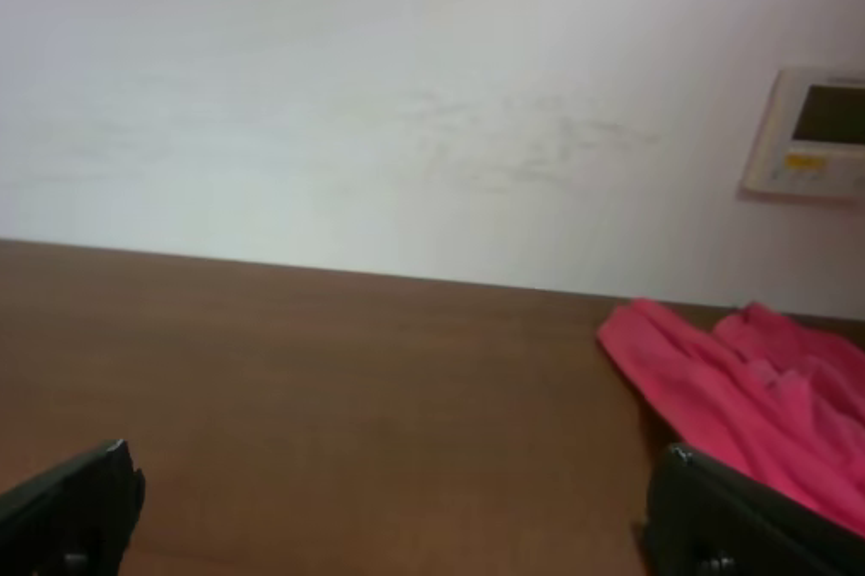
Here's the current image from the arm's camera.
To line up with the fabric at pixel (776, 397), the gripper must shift right.
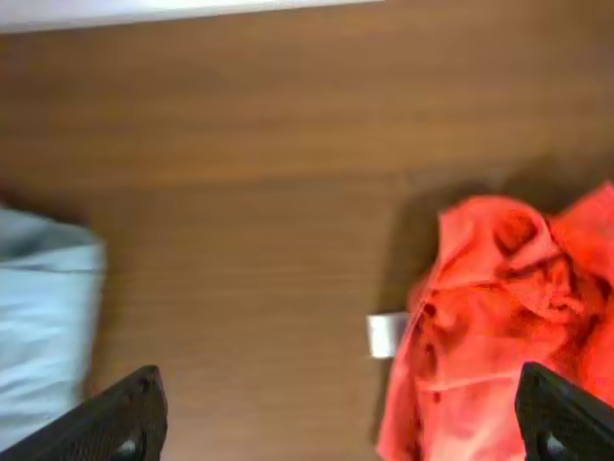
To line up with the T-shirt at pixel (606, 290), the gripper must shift right.
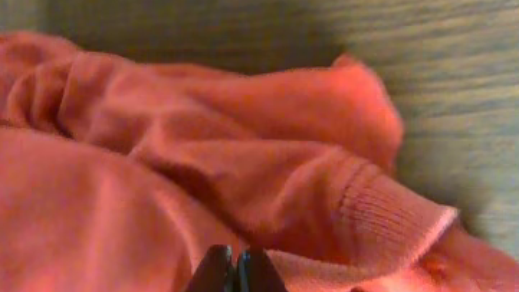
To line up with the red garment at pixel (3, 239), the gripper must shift left.
